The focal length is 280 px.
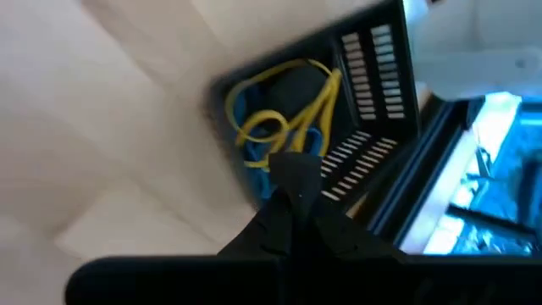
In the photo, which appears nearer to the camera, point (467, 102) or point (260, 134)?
point (260, 134)

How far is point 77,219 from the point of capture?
0.142 meters

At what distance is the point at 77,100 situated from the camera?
135mm

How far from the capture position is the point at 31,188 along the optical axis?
0.129 metres

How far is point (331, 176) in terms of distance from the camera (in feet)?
0.687

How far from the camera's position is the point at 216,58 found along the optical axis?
0.172 m

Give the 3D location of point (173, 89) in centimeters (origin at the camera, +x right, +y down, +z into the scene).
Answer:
(-5.6, -3.6, 16.0)

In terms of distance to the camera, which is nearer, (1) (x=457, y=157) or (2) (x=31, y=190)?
(2) (x=31, y=190)

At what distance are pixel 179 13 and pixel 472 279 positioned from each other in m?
0.172

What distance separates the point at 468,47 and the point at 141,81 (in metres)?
0.219

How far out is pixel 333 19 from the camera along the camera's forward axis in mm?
223

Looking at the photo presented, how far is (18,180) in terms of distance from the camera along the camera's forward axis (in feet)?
0.414

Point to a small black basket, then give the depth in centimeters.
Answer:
[356,119], 24.9 centimeters

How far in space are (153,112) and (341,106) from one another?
6.07 inches

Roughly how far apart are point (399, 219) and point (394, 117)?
0.448 feet

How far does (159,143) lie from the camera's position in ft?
0.525

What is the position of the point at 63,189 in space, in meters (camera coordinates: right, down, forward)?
(-0.103, 0.019, 0.136)

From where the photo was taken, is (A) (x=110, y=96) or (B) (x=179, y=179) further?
(B) (x=179, y=179)
